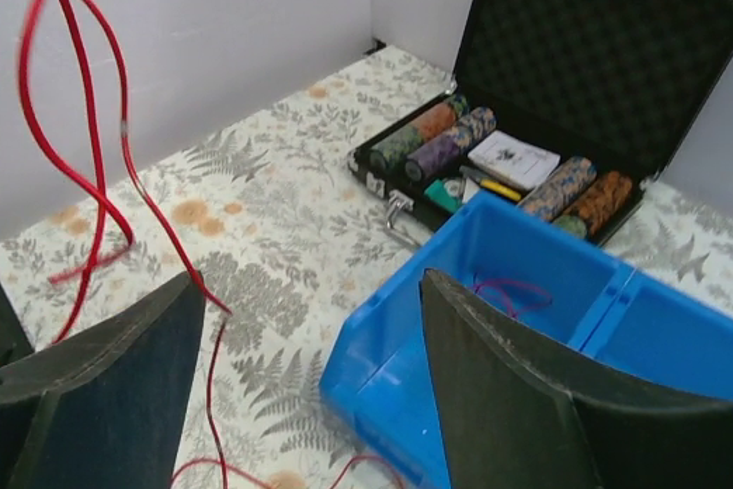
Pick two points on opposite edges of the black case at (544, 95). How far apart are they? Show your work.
Actual span ≈ 29.7 cm
Endpoints: (462, 41), (659, 172)
Apparent span = sqrt((659 - 462)^2 + (172 - 41)^2) = 237 px
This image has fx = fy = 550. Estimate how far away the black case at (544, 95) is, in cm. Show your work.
Depth = focal length * actual span / apparent span = 550 * 29.7 / 237 = 68.9 cm
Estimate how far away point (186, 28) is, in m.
0.754
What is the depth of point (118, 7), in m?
0.677
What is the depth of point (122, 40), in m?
0.704
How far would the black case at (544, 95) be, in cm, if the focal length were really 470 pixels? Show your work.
Depth = focal length * actual span / apparent span = 470 * 29.7 / 237 = 58.9 cm
